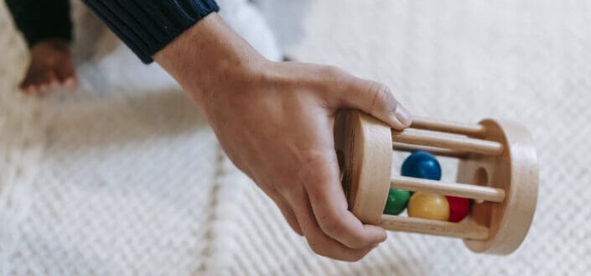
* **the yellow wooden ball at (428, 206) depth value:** 22.4 inches
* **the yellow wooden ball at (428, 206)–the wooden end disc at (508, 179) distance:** 2.1 inches
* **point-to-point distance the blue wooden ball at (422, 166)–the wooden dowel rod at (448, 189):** 2.4 inches
